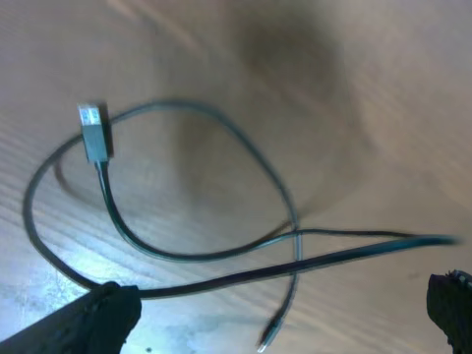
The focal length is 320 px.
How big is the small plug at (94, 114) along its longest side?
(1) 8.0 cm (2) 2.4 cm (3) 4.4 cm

3

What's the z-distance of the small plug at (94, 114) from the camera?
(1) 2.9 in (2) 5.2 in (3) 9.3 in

3

